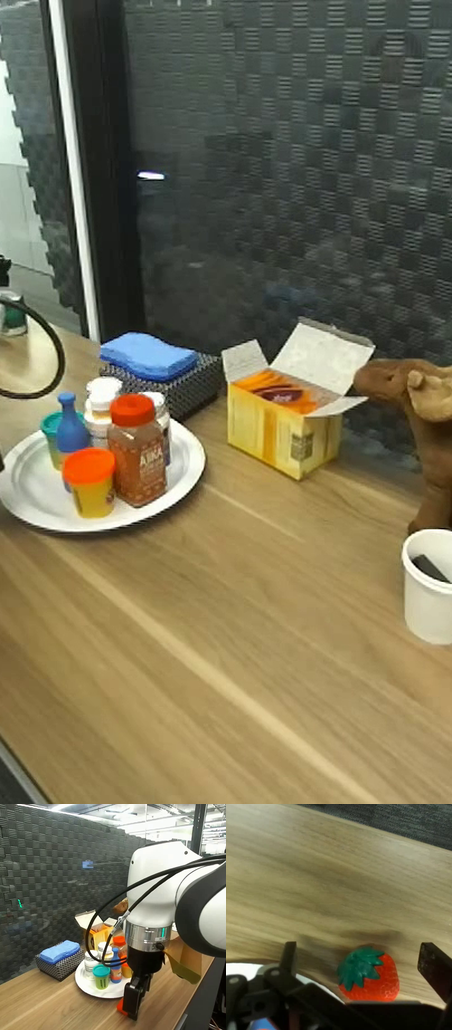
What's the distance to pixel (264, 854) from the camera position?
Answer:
6.2 inches
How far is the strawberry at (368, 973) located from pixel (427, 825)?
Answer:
50.2 inches
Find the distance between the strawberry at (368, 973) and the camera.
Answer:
6.7 inches
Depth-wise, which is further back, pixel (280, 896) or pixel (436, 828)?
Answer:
Pixel (436, 828)
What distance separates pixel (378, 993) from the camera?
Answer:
6.6 inches
